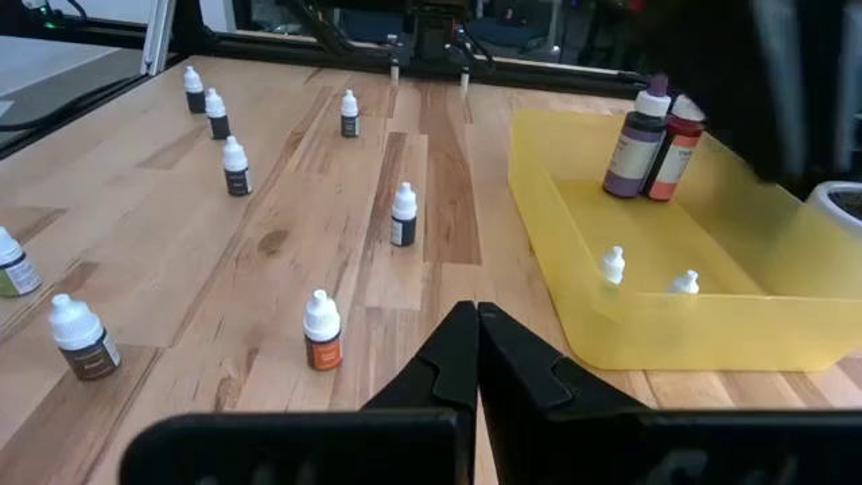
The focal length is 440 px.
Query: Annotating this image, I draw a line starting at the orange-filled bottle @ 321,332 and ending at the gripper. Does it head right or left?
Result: right
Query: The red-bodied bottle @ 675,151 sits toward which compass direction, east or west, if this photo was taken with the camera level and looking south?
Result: west
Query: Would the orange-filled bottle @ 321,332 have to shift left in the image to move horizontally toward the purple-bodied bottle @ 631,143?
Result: no
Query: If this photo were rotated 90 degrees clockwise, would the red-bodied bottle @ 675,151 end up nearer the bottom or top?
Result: bottom
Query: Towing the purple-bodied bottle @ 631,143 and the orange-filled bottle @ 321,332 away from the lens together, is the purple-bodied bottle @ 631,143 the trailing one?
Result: no
